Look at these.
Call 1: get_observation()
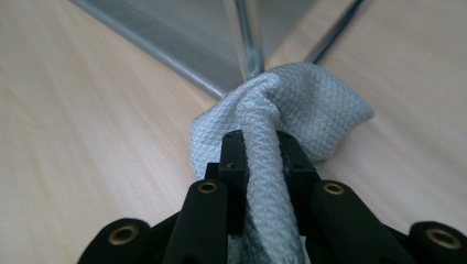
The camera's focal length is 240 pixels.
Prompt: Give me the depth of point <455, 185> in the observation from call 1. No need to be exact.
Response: 130 mm

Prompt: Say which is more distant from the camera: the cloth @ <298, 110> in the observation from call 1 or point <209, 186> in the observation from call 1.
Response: the cloth @ <298, 110> in the observation from call 1

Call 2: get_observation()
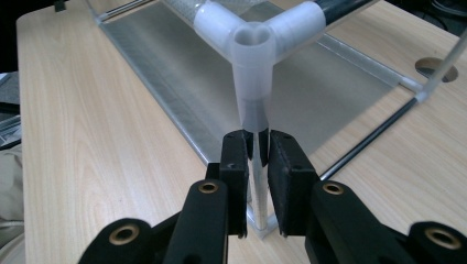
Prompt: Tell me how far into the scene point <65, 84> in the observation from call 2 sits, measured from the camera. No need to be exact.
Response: 364 mm

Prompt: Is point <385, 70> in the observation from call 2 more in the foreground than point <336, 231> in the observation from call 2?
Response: no

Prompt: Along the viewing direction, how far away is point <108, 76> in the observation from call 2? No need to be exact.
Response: 364 mm

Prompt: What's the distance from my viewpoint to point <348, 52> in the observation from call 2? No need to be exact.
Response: 341 mm

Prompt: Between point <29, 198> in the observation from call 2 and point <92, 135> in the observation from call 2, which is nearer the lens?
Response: point <29, 198> in the observation from call 2

